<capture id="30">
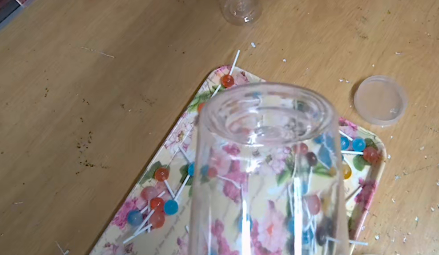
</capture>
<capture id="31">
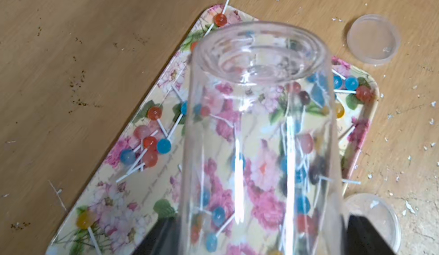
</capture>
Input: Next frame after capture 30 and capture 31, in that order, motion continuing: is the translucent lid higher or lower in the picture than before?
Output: Higher.
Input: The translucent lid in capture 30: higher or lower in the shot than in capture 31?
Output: Lower.
